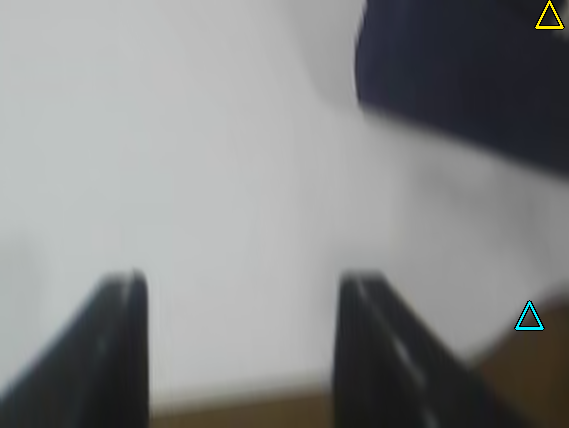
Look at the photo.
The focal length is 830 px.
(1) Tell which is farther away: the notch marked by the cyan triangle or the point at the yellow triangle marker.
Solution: The notch marked by the cyan triangle
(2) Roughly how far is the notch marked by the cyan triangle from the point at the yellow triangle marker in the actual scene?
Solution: 12.9 centimetres
